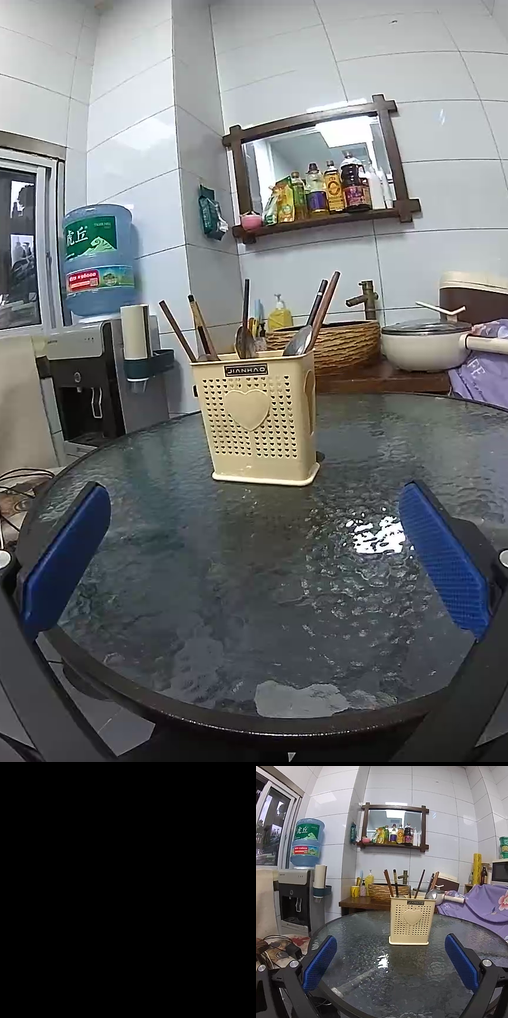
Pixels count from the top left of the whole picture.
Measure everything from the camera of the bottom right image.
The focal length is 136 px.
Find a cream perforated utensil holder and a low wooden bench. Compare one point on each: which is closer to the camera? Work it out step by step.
Cream perforated utensil holder: pixel (412, 920), depth ≈ 41.0 cm
Low wooden bench: pixel (358, 903), depth ≈ 103.8 cm
Depths: 41.0 < 103.8
Closer: cream perforated utensil holder
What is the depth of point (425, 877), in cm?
146.4
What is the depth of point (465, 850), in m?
1.409
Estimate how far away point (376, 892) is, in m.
1.080
